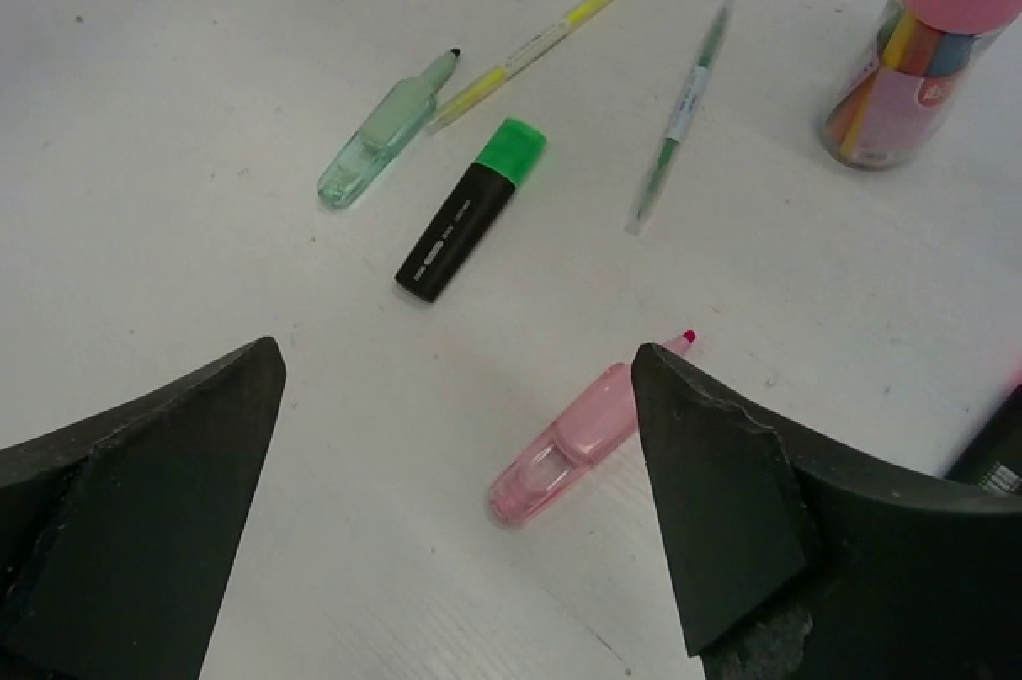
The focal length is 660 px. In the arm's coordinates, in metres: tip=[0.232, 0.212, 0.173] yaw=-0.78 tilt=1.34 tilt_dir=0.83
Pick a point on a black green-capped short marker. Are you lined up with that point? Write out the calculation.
Black green-capped short marker: pixel (504, 165)
Where the gripper would land if lowered straight down: (523, 475)
Gap right in the picture ~ -0.006 m
Gap up in the picture ~ 0.151 m
Picture right, in the arm's axes = (cos(yaw), sin(yaw)) = (cos(-0.78), sin(-0.78)) = (0.711, -0.703)
Picture up, in the arm's axes = (-sin(yaw), cos(yaw)) = (0.703, 0.711)
Move = gap right * picture right + gap up * picture up = -0.006 * (0.711, -0.703) + 0.151 * (0.703, 0.711) = (0.102, 0.112) m
Target = tip + move = (0.232, 0.212) + (0.102, 0.112) = (0.334, 0.324) m
Length of the move = sqrt(0.102**2 + 0.112**2) = 0.151 m
Lined up (within 0.02 m)? 0.151 >= 0.02, so no
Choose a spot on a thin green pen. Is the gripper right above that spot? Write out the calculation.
Thin green pen: pixel (697, 78)
Where the gripper would land if lowered straight down: (523, 475)
Gap right in the picture ~ 0.098 m
Gap up in the picture ~ 0.202 m
Picture right, in the arm's axes = (cos(yaw), sin(yaw)) = (cos(-0.78), sin(-0.78)) = (0.711, -0.703)
Picture up, in the arm's axes = (-sin(yaw), cos(yaw)) = (0.703, 0.711)
Move = gap right * picture right + gap up * picture up = 0.098 * (0.711, -0.703) + 0.202 * (0.703, 0.711) = (0.212, 0.075) m
Target = tip + move = (0.232, 0.212) + (0.212, 0.075) = (0.444, 0.287) m
Length of the move = sqrt(0.212**2 + 0.075**2) = 0.225 m
Lined up (within 0.02 m)? 0.225 >= 0.02, so no
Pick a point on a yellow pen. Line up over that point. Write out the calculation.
Yellow pen: pixel (544, 41)
Where the gripper would land if lowered straight down: (523, 475)
Gap right in the picture ~ 0.018 m
Gap up in the picture ~ 0.240 m
Picture right, in the arm's axes = (cos(yaw), sin(yaw)) = (cos(-0.78), sin(-0.78)) = (0.711, -0.703)
Picture up, in the arm's axes = (-sin(yaw), cos(yaw)) = (0.703, 0.711)
Move = gap right * picture right + gap up * picture up = 0.018 * (0.711, -0.703) + 0.240 * (0.703, 0.711) = (0.182, 0.158) m
Target = tip + move = (0.232, 0.212) + (0.182, 0.158) = (0.414, 0.370) m
Length of the move = sqrt(0.182**2 + 0.158**2) = 0.241 m
Lined up already (within 0.02 m)? 0.241 >= 0.02, so no
